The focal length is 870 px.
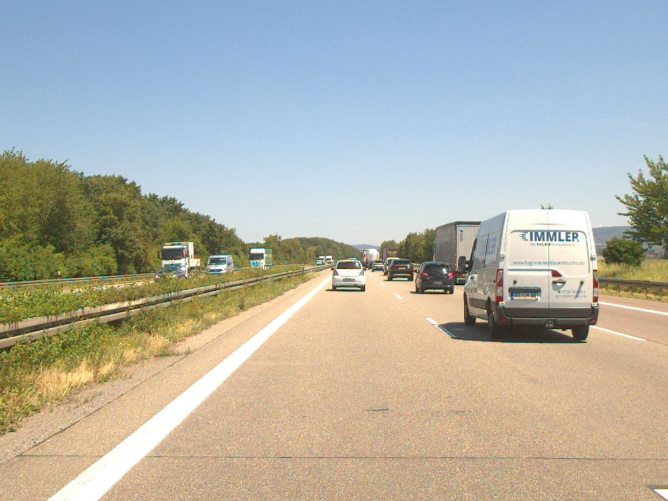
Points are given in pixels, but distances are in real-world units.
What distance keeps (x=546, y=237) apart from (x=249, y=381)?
23.6 ft

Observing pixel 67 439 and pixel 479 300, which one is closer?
pixel 67 439

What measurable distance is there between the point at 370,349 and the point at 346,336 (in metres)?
2.46

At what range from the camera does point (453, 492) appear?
5.63 m

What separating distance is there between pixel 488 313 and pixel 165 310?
6793 mm

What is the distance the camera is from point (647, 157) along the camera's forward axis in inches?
2074

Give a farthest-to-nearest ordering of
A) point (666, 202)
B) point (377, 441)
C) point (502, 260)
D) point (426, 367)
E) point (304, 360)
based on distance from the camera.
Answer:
point (666, 202) > point (502, 260) > point (304, 360) > point (426, 367) > point (377, 441)

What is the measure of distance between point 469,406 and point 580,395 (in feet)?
5.13

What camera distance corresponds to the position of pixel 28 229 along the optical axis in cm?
7493

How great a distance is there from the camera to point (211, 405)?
9.09 metres

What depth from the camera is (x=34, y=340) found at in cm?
1101

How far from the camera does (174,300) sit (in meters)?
20.5

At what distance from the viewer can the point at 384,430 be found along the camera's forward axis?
758cm

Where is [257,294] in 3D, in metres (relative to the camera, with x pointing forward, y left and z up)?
(34.47, 3.01, -1.64)

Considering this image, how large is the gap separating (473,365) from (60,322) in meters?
5.96

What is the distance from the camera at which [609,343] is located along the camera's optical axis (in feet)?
51.6

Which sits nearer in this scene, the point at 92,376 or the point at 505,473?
the point at 505,473

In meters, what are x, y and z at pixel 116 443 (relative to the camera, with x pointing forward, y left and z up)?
(7.10, 1.75, -1.49)

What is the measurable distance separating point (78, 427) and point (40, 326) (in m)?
4.66

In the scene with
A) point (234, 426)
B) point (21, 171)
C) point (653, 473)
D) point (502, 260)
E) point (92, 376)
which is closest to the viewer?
point (653, 473)

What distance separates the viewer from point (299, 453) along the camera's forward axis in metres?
6.82

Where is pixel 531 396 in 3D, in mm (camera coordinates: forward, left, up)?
(9653, -2202, -1550)

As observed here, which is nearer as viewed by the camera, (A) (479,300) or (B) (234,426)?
(B) (234,426)
